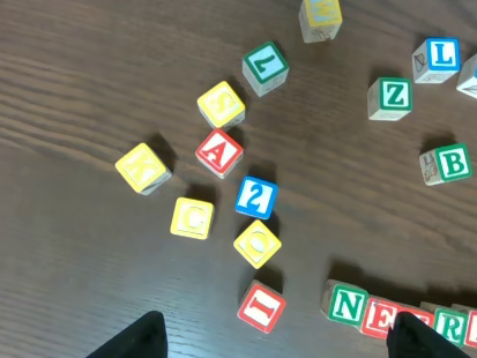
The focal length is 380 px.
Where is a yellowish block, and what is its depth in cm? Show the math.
Location: (220, 103)
Opposite edges: (207, 119), (237, 96)
Apparent size = √((237 − 207)² + (119 − 96)²) = 38 px
True size ≈ 3.2 cm
Distance from the camera = focal length × true size ÷ apparent size = 380 × 3.2 ÷ 38 = 32.0 cm
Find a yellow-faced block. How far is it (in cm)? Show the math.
Location: (258, 245)
Opposite edges: (244, 231), (270, 257)
Apparent size = √((270 − 244)² + (257 − 231)²) = 37 px
True size ≈ 3.0 cm
Distance from the camera = focal length × true size ÷ apparent size = 380 × 3.0 ÷ 37 = 30.8 cm
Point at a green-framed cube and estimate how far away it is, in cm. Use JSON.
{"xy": [266, 68], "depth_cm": 31.8}
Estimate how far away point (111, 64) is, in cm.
33.6
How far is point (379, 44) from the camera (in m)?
0.362
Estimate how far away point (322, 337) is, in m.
0.336
